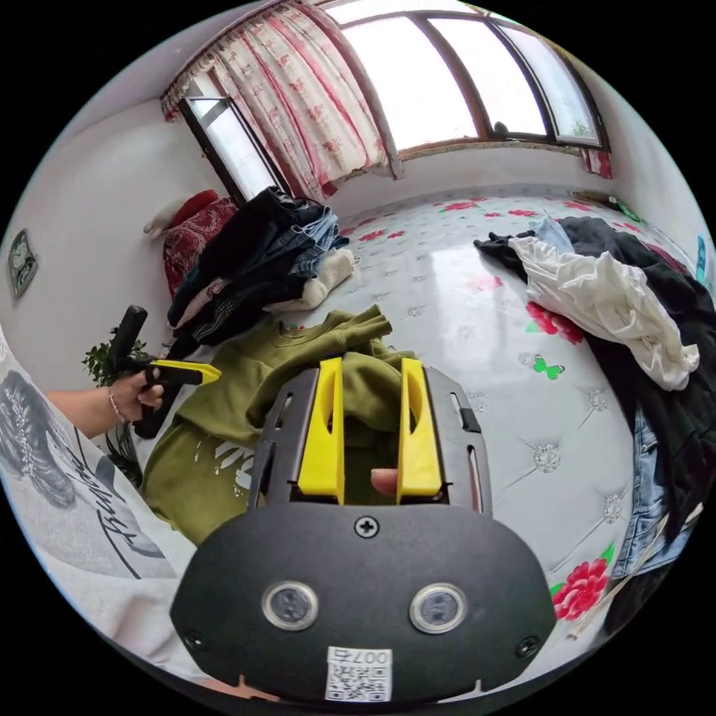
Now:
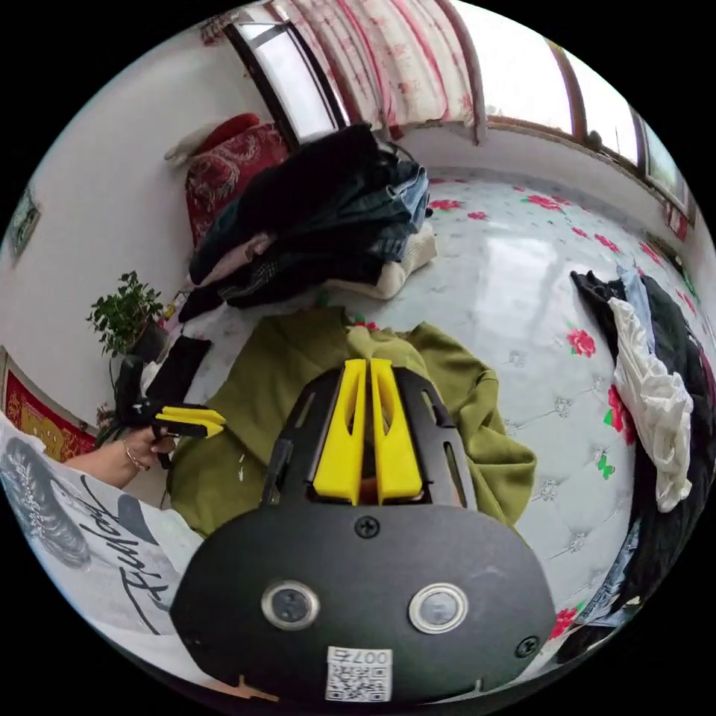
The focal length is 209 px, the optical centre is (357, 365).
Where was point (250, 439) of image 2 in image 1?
[206, 426]
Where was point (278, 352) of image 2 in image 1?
[233, 363]
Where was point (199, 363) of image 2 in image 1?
[178, 393]
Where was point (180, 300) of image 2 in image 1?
[164, 353]
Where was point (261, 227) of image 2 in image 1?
[217, 274]
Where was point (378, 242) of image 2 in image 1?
[295, 265]
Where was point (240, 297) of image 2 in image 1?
[209, 335]
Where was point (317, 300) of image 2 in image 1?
[266, 322]
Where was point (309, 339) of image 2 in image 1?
[256, 349]
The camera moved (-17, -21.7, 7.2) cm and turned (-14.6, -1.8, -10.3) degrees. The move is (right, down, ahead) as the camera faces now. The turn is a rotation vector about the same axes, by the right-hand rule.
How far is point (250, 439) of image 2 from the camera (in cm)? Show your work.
In image 1: (206, 426)
Lens distortion: too large to triangulate
Estimated depth: about 45.6 cm
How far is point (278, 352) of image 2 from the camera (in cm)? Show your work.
In image 1: (233, 363)
Lens distortion: too large to triangulate
Estimated depth: about 58.7 cm
